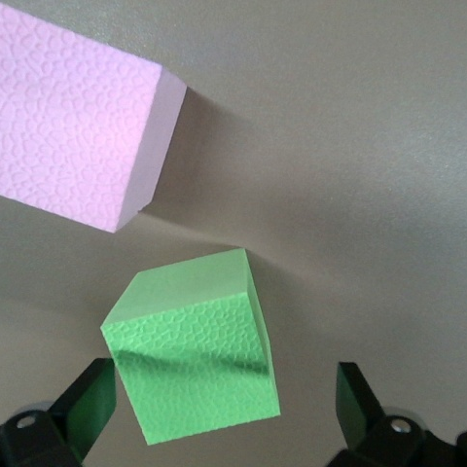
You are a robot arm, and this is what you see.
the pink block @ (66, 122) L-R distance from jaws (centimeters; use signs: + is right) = -5.0
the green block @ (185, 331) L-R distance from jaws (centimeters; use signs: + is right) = -1.5
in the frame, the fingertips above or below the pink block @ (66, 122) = below
